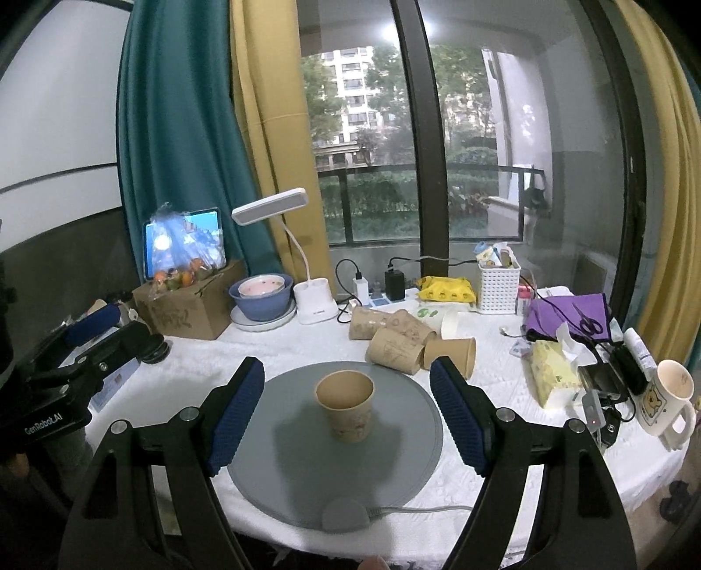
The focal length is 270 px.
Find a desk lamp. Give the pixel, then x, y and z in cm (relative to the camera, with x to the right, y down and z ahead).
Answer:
(310, 283), at (-9.4, -0.8, 68.9)

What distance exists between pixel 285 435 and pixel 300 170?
1.742 feet

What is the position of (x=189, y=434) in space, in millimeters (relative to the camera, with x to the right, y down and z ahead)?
(-48, 44, 63)

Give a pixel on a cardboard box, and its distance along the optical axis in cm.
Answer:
(189, 307), 55.9 cm

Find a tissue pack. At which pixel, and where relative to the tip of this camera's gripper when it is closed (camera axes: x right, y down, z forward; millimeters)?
(554, 372), offset (312, 93, 175)

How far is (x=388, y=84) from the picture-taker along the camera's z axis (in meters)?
0.590

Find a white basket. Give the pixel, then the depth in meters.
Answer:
(500, 285), 0.546 meters

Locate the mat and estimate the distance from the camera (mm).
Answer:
(285, 456), 308 mm

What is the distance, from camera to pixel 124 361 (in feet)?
0.367

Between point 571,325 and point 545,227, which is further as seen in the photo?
point 545,227

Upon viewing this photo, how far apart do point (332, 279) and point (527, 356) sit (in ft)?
1.659

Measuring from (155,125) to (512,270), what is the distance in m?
1.028

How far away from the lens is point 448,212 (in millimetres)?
657

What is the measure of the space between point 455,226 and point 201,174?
73.8 cm

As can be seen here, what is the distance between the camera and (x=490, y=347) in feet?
1.541

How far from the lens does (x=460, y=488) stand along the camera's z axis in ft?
0.762

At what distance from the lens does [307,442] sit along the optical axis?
0.331m

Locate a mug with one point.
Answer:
(668, 401)

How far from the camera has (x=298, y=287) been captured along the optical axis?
692 mm

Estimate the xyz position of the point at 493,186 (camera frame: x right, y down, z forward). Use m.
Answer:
(0.420, -0.290, 0.660)

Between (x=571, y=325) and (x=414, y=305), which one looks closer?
(x=571, y=325)

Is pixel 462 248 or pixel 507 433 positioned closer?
pixel 507 433

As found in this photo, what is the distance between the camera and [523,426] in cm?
6.2
